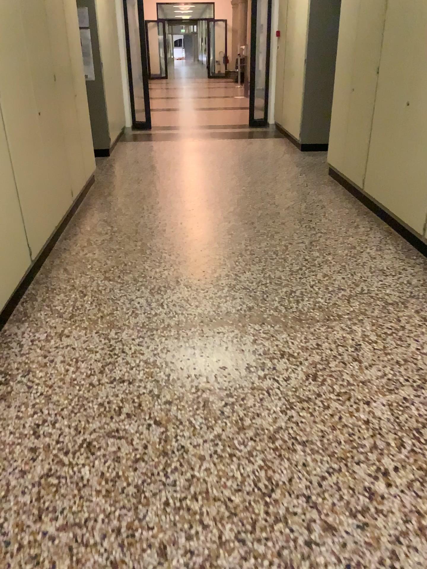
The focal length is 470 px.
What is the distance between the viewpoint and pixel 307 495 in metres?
1.59

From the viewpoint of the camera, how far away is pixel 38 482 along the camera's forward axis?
164cm

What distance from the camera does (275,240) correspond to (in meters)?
3.65

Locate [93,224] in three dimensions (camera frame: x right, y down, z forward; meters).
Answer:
(-1.01, -0.46, 4.02)

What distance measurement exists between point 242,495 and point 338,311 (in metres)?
1.35

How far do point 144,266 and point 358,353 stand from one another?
1.57 m

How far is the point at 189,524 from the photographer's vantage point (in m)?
1.50

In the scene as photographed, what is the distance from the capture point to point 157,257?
3.38 metres

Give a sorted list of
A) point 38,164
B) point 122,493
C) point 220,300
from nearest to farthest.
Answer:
point 122,493, point 220,300, point 38,164

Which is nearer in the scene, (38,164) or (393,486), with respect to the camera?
(393,486)

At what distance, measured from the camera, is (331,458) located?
5.69ft

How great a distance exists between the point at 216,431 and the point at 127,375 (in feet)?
1.76

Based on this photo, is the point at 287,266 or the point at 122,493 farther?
the point at 287,266

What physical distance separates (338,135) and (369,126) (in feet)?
2.26

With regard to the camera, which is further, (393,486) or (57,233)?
(57,233)

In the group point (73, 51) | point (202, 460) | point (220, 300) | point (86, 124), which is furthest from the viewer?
point (86, 124)

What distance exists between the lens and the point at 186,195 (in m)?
4.66

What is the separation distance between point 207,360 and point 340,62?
11.6 feet

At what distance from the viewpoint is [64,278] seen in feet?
10.2

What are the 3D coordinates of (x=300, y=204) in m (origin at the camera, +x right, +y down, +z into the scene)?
(0.82, -0.69, 4.41)

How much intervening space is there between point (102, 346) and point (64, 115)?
2.23 m

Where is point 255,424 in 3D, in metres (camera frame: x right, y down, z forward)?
(0.17, 0.58, 1.89)

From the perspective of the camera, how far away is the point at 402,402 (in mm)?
1984
